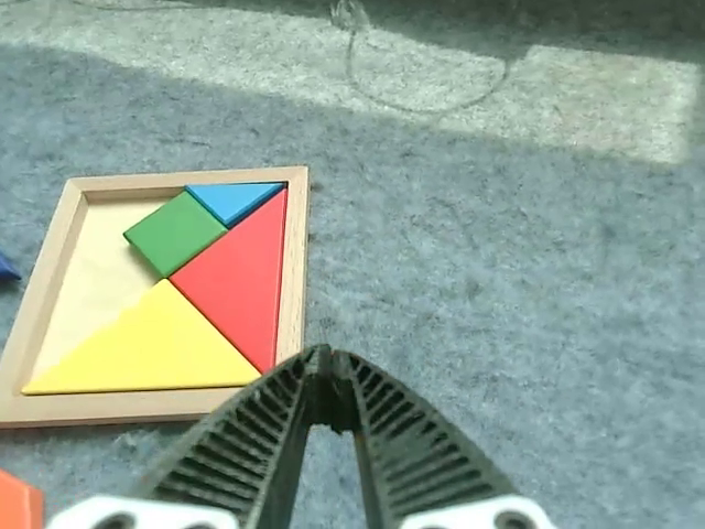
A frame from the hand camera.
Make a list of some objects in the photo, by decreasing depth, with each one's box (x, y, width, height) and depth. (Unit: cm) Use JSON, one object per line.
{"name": "blue triangle block", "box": [186, 183, 98, 45], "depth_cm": 23.4}
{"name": "green square block", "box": [123, 191, 104, 88], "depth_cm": 22.5}
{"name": "blue triangle block", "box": [0, 253, 21, 27], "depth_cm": 21.9}
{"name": "red triangle block", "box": [170, 188, 118, 185], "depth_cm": 21.1}
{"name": "wooden puzzle tray", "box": [0, 168, 308, 260], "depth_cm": 21.0}
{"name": "yellow triangle block", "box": [22, 280, 238, 115], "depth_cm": 19.8}

